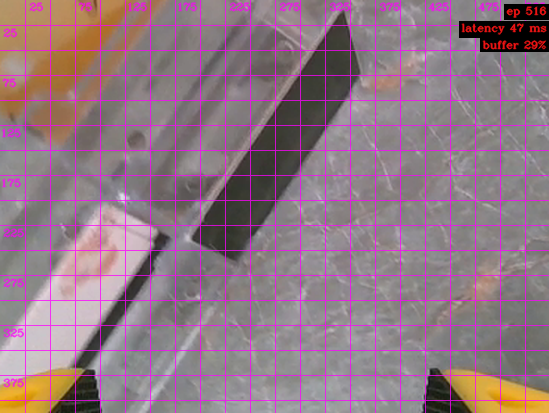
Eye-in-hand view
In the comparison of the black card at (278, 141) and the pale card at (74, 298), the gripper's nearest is the pale card.
